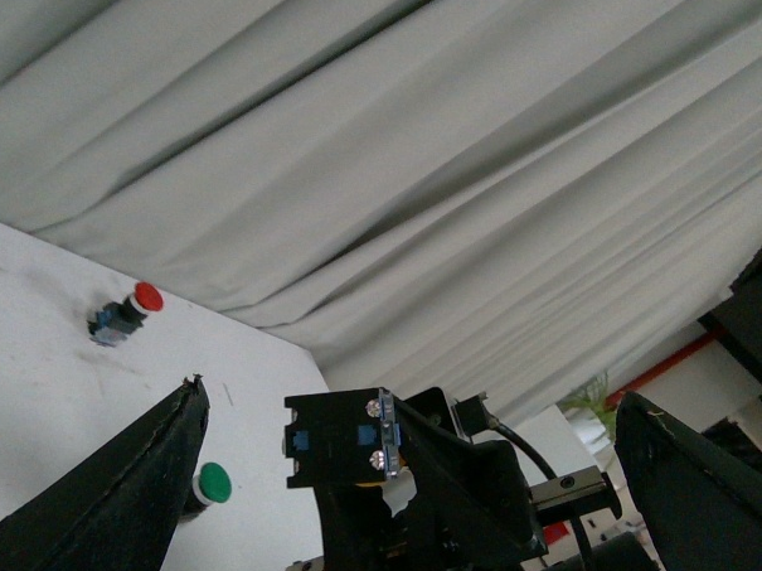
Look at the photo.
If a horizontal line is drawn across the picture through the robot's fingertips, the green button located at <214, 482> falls below it.
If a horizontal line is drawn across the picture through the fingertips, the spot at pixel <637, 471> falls below it.
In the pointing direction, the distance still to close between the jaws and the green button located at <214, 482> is 22.7 cm.
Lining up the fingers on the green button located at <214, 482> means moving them 14.1 cm left and 31.9 cm down.
